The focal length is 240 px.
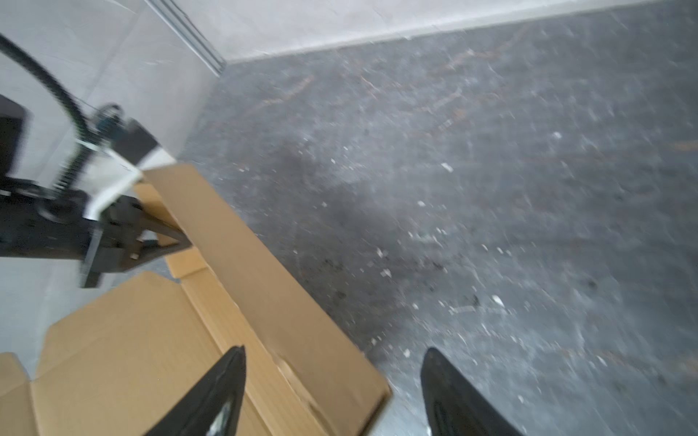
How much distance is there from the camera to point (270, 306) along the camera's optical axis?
15.8 cm

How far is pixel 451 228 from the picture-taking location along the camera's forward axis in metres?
0.275

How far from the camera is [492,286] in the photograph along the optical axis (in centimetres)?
24.1

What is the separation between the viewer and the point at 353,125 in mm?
388

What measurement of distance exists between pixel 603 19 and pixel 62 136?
90.0 centimetres

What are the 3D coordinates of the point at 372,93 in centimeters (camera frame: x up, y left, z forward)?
(18.9, -6.1, 39.3)

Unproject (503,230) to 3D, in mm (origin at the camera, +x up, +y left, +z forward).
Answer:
(-11, -175, 252)

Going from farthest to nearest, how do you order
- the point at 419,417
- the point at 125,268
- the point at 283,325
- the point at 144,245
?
the point at 144,245, the point at 125,268, the point at 419,417, the point at 283,325

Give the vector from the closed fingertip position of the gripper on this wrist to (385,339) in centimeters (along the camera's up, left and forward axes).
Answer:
(-7.3, -5.8, 17.3)

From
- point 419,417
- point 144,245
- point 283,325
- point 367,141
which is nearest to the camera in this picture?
point 283,325

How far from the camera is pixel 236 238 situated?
197 mm

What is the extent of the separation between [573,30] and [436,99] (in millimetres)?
156

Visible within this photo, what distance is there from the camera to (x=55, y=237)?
0.220 m

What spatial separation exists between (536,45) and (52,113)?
0.836 m

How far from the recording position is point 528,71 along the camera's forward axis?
0.294 metres

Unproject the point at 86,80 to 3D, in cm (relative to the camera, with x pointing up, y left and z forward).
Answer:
(27.8, 52.6, 52.1)

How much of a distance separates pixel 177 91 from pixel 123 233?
57.7 centimetres

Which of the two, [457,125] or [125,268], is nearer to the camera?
[125,268]

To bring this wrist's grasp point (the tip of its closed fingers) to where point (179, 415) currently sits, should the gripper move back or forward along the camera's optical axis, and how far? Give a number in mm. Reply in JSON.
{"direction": "back", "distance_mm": 34}

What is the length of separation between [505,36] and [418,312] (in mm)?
352

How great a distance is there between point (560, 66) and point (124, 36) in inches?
32.14

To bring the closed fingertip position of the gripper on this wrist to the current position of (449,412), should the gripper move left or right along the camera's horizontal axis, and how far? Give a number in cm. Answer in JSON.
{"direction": "right", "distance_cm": 3.6}

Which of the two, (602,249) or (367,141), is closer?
(602,249)

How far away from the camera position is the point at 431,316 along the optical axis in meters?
0.255

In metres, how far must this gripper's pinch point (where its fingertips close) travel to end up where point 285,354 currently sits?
0.055

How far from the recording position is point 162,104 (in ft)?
2.097

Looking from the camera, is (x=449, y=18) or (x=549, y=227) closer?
(x=549, y=227)
